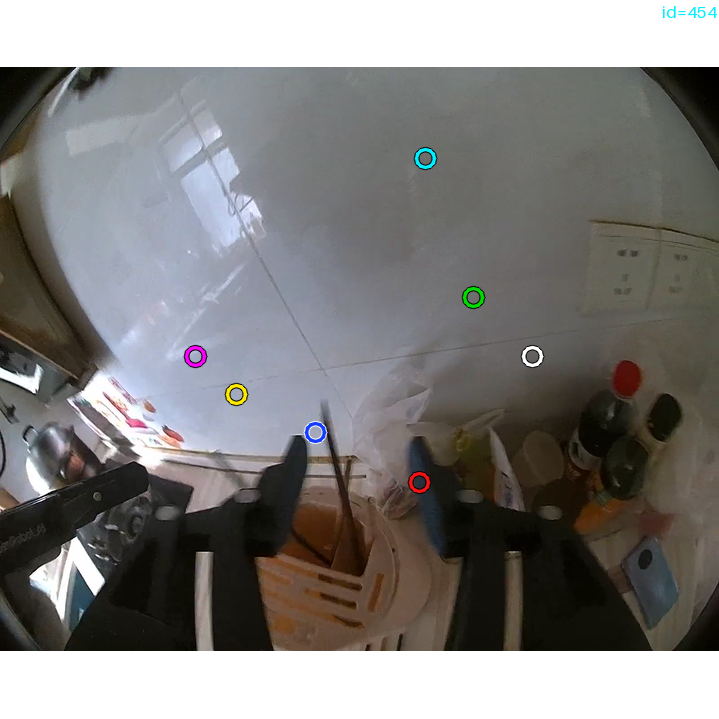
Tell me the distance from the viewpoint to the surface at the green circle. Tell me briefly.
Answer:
It's 21.1 cm away.
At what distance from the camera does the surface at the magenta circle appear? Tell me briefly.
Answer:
About 31.6 cm.
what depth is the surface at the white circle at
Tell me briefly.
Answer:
24.1 cm from the camera.
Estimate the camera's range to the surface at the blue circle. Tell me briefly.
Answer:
Its depth is about 39.1 cm.
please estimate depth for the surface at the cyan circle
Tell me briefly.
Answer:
It's roughly 14.1 cm from the lens.
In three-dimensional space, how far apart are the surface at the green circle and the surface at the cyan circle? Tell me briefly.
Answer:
The distance is about 11.9 cm.
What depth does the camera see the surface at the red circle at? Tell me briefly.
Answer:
9.7 cm.
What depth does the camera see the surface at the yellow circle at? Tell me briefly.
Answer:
The surface at the yellow circle sits about 35.8 cm away.
